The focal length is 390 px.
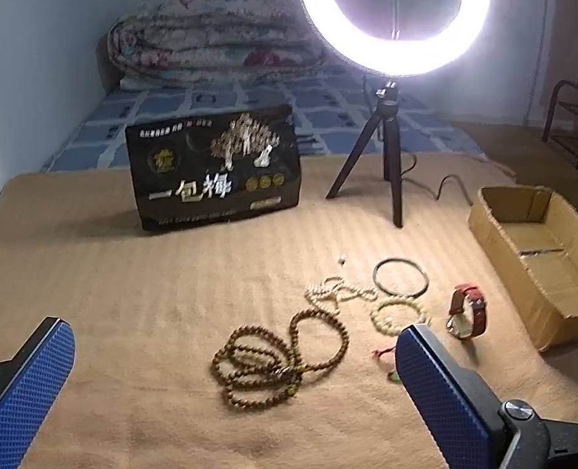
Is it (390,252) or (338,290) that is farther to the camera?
(390,252)

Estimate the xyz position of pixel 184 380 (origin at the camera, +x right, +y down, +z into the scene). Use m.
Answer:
(-0.095, 0.140, 0.340)

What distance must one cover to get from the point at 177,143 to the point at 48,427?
376mm

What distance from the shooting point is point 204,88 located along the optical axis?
44.72 inches

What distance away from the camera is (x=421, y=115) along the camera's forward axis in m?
1.003

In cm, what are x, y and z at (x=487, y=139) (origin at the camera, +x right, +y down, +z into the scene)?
(102.9, -46.2, 176.8)

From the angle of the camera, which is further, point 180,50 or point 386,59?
point 180,50

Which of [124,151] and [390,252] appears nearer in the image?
[390,252]

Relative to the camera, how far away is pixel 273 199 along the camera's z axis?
0.560m

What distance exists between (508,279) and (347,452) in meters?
0.299

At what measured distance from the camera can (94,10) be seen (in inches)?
37.85

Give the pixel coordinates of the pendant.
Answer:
(395, 376)

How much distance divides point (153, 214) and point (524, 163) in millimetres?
1692

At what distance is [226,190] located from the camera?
523 mm

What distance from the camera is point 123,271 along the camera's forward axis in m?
0.452

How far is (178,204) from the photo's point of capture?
50.6 centimetres

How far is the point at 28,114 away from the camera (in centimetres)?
64.6

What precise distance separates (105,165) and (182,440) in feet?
1.960
